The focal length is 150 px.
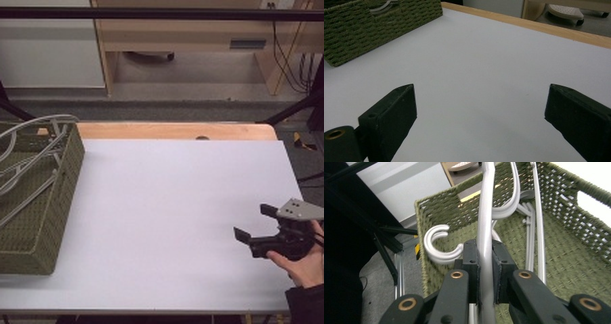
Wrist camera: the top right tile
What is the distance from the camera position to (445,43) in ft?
1.32

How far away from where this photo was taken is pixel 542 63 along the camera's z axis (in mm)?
309

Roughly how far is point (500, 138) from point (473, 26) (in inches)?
13.94

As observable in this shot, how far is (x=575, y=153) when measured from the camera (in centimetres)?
18.6

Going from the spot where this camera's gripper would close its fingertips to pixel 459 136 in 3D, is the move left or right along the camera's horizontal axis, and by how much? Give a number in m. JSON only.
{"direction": "left", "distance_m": 0.021}

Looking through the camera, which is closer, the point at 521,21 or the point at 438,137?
the point at 438,137

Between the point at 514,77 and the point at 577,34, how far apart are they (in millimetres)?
262

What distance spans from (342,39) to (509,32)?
42.9 centimetres

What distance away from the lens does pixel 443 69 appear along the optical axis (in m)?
0.33

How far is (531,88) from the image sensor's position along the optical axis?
266mm

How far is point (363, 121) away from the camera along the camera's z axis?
6.1 centimetres

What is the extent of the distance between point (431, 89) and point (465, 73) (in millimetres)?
77

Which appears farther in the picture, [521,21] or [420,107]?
[521,21]

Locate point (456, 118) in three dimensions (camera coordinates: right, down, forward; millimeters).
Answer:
(-18, 61, 239)

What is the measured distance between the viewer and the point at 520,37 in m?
0.39

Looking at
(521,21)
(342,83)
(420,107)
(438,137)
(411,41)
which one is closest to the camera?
(438,137)

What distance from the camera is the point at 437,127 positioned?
0.758 feet

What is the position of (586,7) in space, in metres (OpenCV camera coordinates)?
(0.911, -0.561, 1.119)

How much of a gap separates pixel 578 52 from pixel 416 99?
356mm

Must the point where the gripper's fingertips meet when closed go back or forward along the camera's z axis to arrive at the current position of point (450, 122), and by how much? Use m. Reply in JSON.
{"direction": "forward", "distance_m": 0.122}

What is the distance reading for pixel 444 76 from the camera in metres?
0.31

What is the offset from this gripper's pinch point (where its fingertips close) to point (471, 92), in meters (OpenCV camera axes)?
(0.000, 0.015, 0.163)

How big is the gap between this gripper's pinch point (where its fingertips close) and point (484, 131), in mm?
128

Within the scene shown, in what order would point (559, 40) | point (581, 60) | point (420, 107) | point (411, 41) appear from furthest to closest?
point (411, 41), point (559, 40), point (581, 60), point (420, 107)

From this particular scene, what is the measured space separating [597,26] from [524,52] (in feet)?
5.61

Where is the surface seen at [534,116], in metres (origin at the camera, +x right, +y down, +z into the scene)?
(0.104, 0.055, 0.227)
